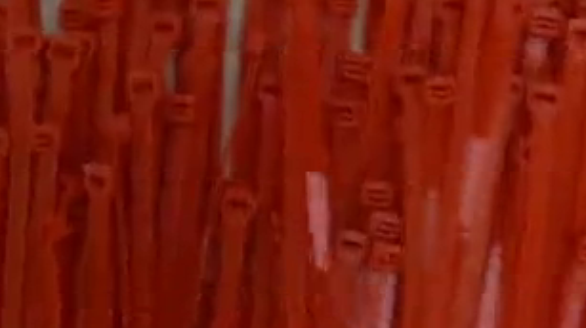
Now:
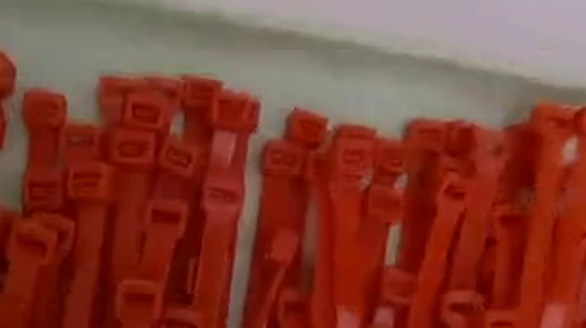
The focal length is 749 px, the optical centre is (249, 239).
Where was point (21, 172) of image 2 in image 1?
[60, 1]
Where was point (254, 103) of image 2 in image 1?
out of view
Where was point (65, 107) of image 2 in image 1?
out of view
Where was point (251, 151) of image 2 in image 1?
out of view
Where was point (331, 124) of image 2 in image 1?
out of view
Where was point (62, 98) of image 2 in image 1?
out of view
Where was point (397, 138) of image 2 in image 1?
out of view
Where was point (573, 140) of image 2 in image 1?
out of view
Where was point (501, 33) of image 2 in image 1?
out of view
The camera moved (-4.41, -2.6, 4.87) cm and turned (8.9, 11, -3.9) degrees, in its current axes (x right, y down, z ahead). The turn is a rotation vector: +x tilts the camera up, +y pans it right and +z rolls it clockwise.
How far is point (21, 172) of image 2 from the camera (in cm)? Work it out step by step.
In image 1: (60, 1)
Lens distortion: small
Corrected for the turn = (60, 1) rotated by (-8.9, -11, 3.9) degrees = (-78, 95)
Shift in x = -78 − 21 = -99 px
Pixels from centre = -78 − 249 = -327 px
Depth = (focal length × move right − pixels from centre × move ahead) ÷ shift = (749 × (-4.41) − (-327) × 4.87) ÷ (-99) = (-3303.09 − (-1592.49)) ÷ (-99) = -1710.6 ÷ (-99) = 17.3 cm
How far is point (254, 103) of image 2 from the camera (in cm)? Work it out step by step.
In image 1: out of view, so can't triangulate
Depth by eye ≈ 17.2 cm
